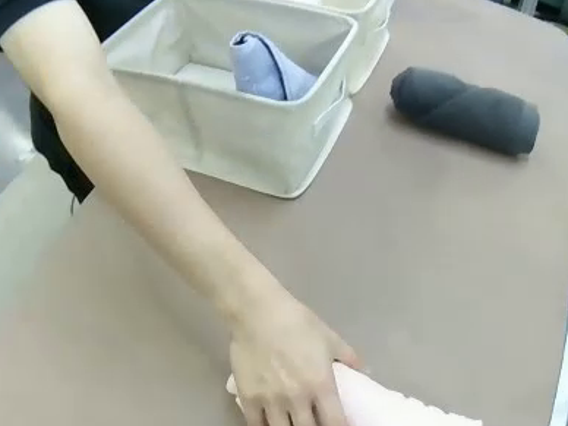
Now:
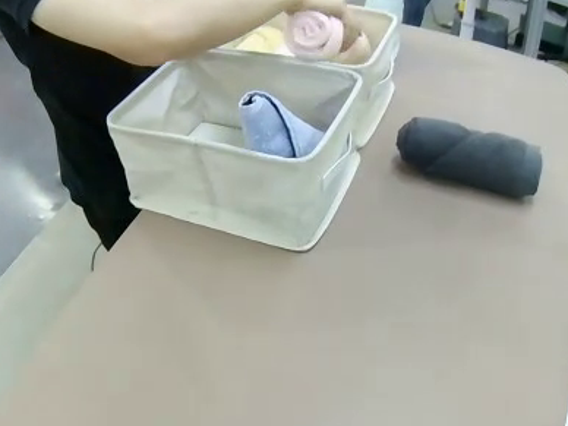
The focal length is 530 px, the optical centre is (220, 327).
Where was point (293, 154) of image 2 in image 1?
[284, 97]
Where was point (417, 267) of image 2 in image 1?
[408, 219]
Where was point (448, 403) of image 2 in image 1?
[436, 361]
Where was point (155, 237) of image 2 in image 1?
hidden
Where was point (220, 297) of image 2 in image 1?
hidden
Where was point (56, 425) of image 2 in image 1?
[32, 374]
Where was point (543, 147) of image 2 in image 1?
[541, 105]
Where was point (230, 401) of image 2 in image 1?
[212, 352]
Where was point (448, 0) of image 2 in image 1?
out of view
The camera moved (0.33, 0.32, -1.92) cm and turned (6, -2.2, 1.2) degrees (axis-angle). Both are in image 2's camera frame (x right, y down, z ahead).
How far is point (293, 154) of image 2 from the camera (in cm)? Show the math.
Same point in image 1: (284, 97)
Lens distortion: too large to triangulate
Depth ≈ 58.6 cm
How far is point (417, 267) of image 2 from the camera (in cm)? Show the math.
Same point in image 1: (408, 219)
Lens distortion: too large to triangulate
Depth ≈ 61.9 cm
